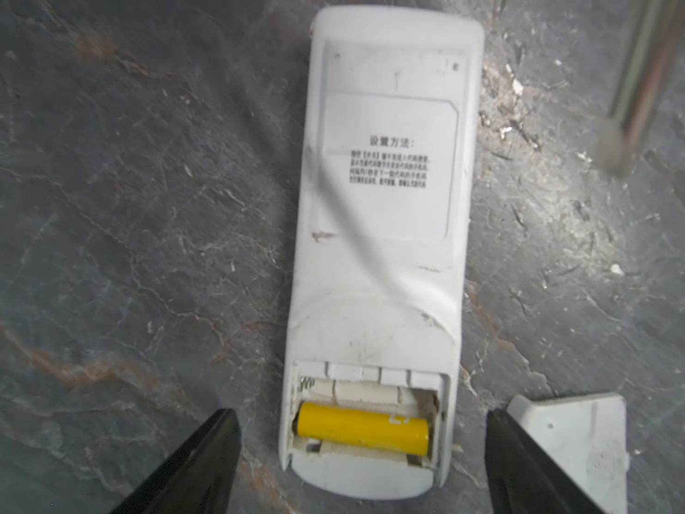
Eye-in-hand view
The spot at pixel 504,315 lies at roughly 11.1 cm from the camera.
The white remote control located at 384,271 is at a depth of 9.9 cm.
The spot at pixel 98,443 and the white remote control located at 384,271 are 12.5 cm apart.
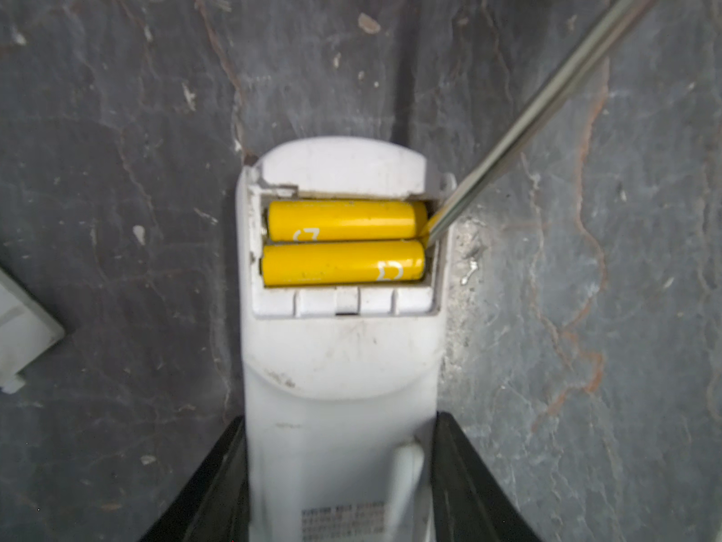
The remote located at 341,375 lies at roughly 7.9 cm from the camera.
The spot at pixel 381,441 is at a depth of 8.7 cm.
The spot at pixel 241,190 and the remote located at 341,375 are 5.0 cm apart.
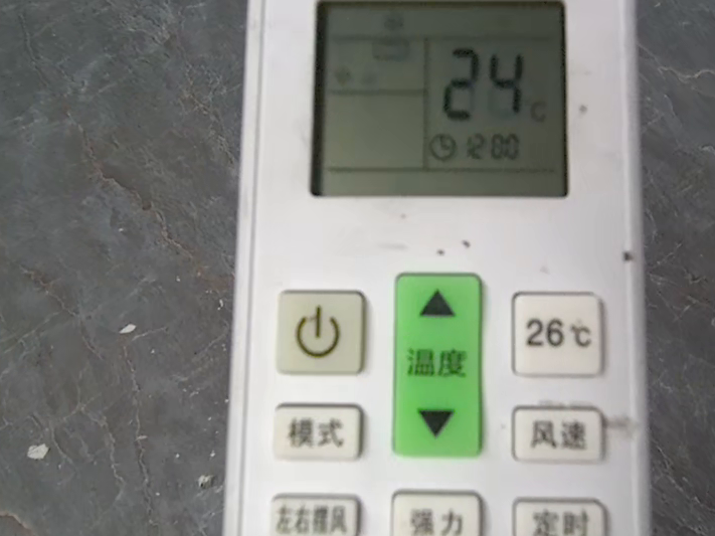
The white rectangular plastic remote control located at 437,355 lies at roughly 8.6 cm from the camera.
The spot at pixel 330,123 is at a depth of 9.4 cm.
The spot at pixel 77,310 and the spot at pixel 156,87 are 13.4 cm apart.
